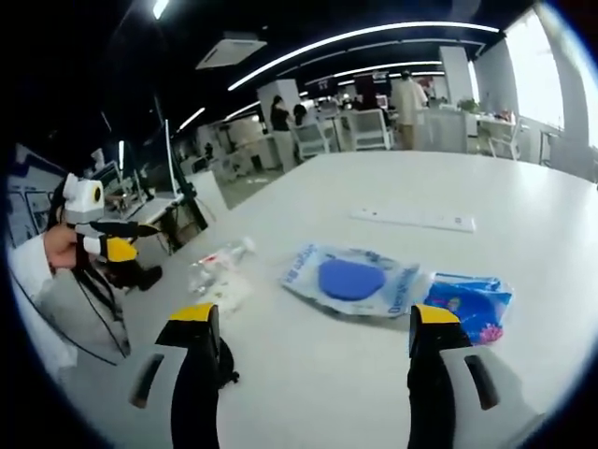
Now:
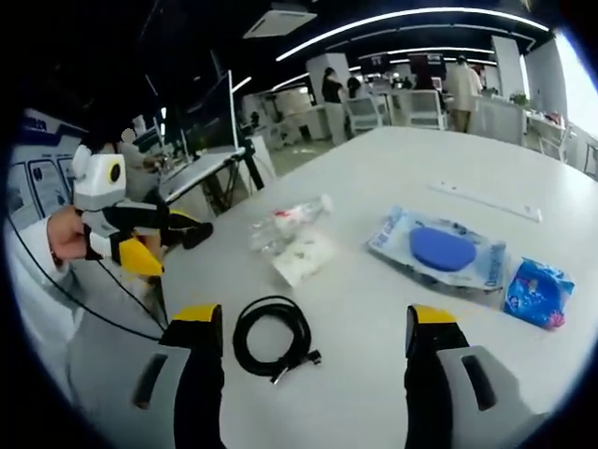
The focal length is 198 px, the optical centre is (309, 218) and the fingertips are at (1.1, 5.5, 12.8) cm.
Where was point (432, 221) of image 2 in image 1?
[343, 252]
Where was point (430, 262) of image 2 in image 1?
[335, 294]
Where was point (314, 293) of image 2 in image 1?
[236, 326]
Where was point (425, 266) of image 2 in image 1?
[330, 297]
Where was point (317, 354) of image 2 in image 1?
[236, 375]
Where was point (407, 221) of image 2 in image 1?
[318, 255]
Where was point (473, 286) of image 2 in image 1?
[375, 314]
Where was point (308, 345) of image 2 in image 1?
[232, 368]
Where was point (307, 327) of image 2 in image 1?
[230, 354]
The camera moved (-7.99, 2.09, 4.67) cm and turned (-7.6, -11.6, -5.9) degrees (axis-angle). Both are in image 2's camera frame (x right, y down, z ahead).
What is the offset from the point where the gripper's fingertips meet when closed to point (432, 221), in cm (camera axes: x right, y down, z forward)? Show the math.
Same point in image 1: (343, 252)
Lens distortion: too large to triangulate
Depth by eye ≈ 29.0 cm
Right of the camera ≈ 20.7 cm
Down from the camera ≈ 0.5 cm
Offset = (right, down, depth) - fingertips = (20.7, 0.5, 29.0) - (1.1, 5.5, 12.8) = (19.6, -5.0, 16.2) cm
Would the fingertips close on that exact spot? no
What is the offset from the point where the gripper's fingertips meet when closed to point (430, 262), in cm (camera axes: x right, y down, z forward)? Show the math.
Same point in image 1: (335, 294)
Lens distortion: too large to triangulate
Depth by eye ≈ 22.5 cm
Right of the camera ≈ 16.1 cm
Down from the camera ≈ 5.9 cm
Offset = (right, down, depth) - fingertips = (16.1, 5.9, 22.5) - (1.1, 5.5, 12.8) = (15.0, 0.4, 9.7) cm
Would the fingertips close on that exact spot? no
